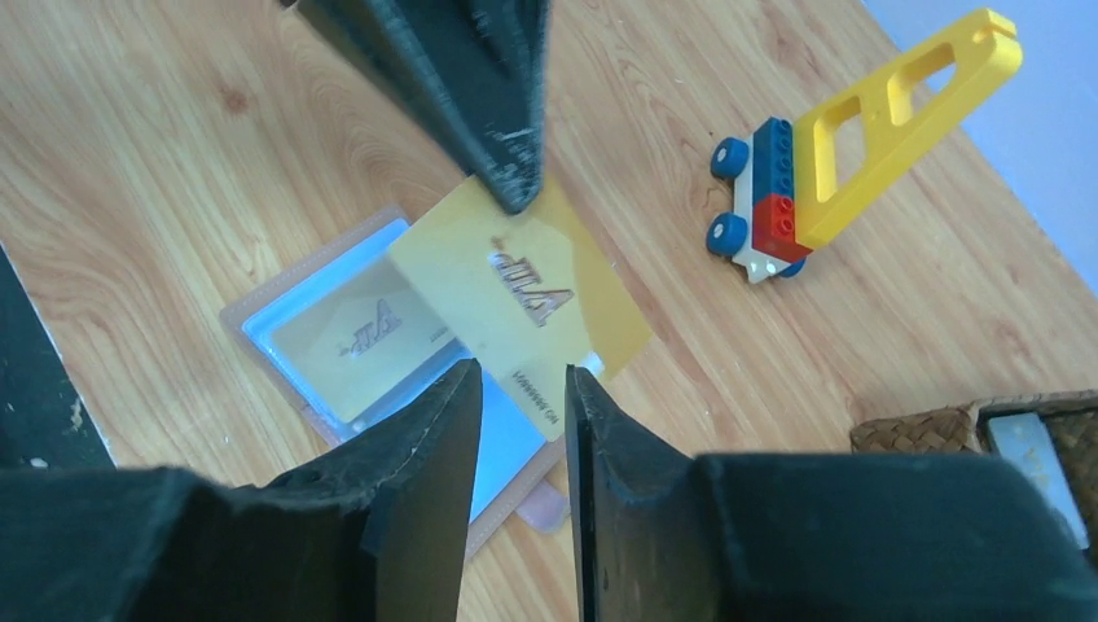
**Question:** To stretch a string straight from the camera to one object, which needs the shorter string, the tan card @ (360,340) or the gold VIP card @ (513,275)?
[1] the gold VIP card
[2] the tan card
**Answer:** [1]

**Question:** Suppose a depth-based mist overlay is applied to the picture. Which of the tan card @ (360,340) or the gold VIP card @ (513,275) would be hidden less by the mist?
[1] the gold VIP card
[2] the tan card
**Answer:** [1]

